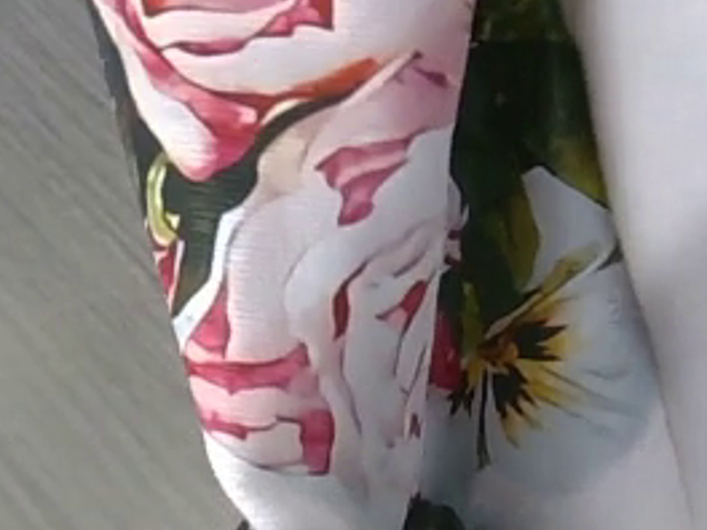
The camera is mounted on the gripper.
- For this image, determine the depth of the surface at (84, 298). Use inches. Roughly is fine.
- 9 inches
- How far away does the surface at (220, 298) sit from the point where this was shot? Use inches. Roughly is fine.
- 4 inches
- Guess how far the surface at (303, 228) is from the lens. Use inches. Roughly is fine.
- 4 inches
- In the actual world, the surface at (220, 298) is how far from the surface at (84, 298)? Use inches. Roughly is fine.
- 6 inches
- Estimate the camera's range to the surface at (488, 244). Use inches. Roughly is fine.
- 5 inches
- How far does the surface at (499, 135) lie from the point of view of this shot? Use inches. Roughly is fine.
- 5 inches
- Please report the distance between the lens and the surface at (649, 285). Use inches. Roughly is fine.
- 5 inches
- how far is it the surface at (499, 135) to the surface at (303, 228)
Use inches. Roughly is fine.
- 2 inches
